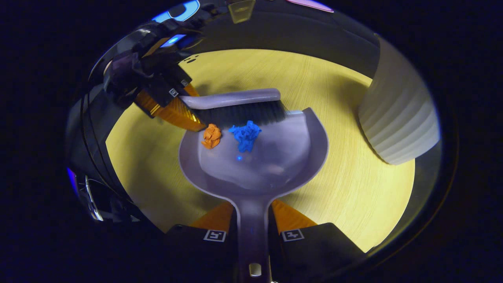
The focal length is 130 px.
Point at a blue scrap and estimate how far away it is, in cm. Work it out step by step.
Location: (245, 135)
Edges: (237, 141), (260, 129)
Span in the image = √((260 − 237)² + (141 − 129)²) = 26 px
Physical span ≈ 4.0 cm
Depth = focal length × physical span / span in the image = 130 × 4.0 / 26 = 20.0 cm
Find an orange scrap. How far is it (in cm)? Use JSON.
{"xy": [212, 136], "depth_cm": 18.7}
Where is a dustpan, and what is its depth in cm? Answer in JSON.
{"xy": [255, 172], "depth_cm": 16.9}
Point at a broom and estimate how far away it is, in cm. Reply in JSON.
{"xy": [235, 100], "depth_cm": 15.3}
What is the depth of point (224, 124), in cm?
19.6
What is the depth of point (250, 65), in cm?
31.6
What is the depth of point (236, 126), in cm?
19.6
